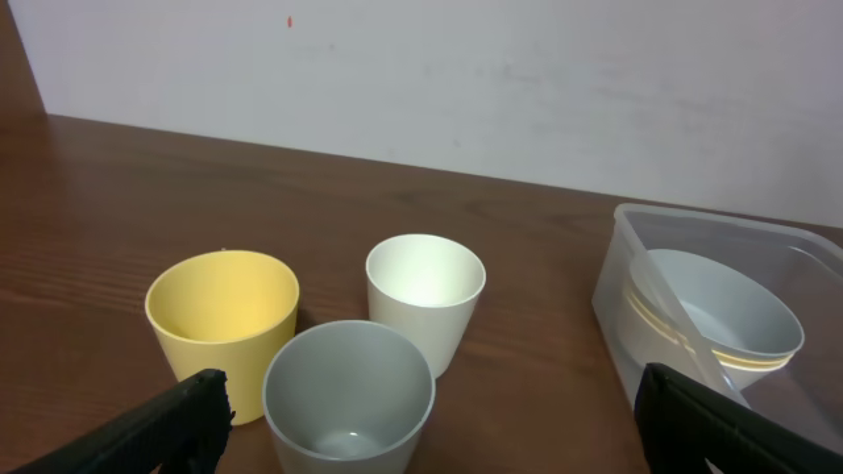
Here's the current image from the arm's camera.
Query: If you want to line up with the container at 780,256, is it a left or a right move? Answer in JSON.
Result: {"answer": "right"}
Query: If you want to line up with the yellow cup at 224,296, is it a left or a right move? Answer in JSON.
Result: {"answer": "left"}
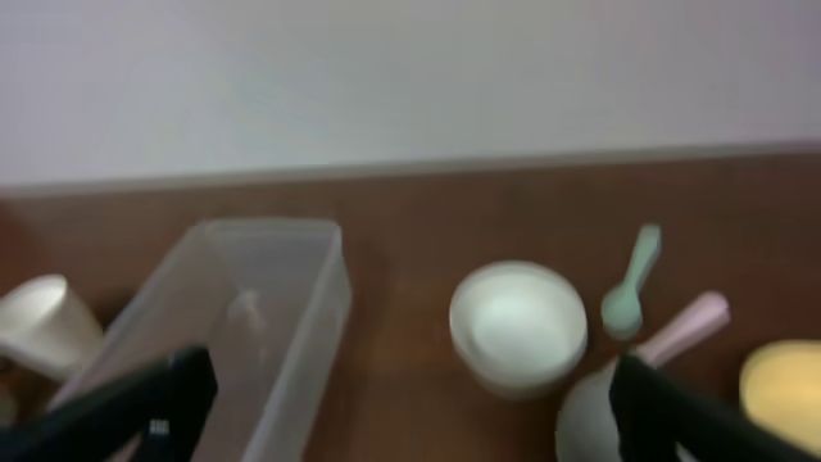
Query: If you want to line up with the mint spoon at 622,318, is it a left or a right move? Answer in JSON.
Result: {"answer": "right"}
